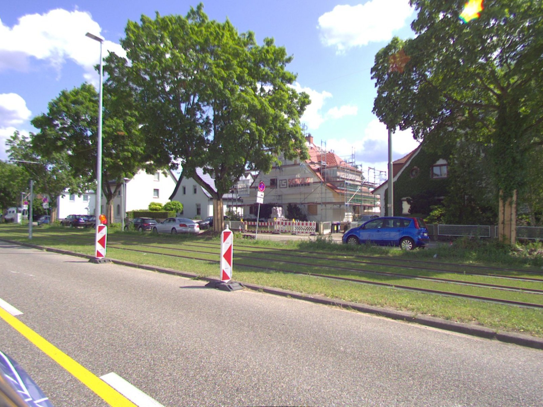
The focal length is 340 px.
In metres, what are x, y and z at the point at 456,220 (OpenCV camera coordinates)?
(11.51, 1.02, 20.63)

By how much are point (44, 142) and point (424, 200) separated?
33.9m

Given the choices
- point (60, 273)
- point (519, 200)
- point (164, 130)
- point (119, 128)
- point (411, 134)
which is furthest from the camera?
point (119, 128)

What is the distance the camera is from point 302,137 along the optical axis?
73.4 feet

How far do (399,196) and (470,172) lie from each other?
805 centimetres

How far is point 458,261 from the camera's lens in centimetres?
1110

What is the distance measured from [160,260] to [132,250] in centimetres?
509

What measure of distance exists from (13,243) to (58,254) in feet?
25.0

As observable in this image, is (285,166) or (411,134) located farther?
(285,166)

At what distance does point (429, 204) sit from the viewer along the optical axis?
25583 mm

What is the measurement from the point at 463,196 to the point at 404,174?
7.18m

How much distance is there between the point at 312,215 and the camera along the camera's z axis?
34430 millimetres

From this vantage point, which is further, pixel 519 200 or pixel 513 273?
pixel 519 200

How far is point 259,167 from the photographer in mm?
25143

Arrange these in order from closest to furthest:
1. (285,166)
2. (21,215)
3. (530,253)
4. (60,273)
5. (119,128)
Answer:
1. (60,273)
2. (530,253)
3. (119,128)
4. (285,166)
5. (21,215)

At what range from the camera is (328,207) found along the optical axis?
109ft

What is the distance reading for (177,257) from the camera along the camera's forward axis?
1263cm

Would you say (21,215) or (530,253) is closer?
(530,253)

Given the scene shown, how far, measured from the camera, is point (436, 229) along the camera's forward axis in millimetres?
20990

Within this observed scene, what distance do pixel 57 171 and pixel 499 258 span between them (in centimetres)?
4637

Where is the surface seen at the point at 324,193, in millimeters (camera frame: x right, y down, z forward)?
(5292, -994, 33589)

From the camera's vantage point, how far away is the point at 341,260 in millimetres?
11473

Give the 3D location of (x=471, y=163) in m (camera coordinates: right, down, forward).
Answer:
(13.17, -2.52, 21.79)
